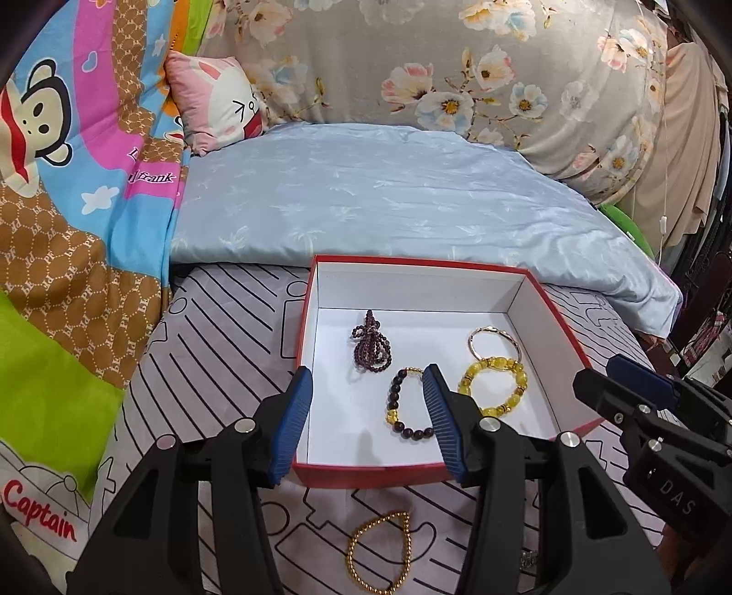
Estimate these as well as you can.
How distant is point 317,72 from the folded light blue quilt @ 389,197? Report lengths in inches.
27.8 in.

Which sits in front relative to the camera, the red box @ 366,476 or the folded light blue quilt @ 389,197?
The red box.

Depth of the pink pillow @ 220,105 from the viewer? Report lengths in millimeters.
574 mm.

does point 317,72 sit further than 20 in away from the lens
Yes.

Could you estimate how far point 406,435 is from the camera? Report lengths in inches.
7.6 in.

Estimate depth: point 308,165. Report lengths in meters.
0.530 m.

